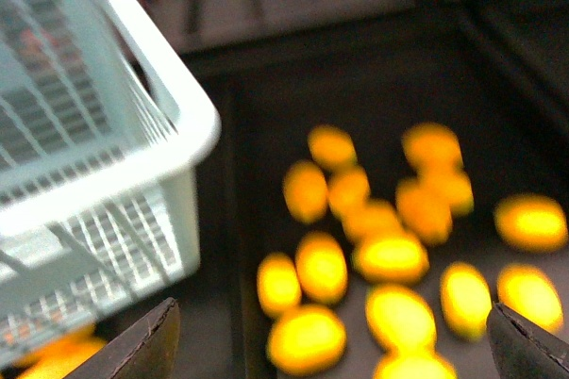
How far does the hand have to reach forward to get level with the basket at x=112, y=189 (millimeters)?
84 millimeters
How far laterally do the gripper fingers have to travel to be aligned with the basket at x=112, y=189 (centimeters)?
Left by 9.6 centimeters
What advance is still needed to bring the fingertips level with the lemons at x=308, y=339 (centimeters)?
22.9 centimeters
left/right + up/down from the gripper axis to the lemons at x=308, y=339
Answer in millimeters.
Left by 2 millimeters / down by 248 millimeters
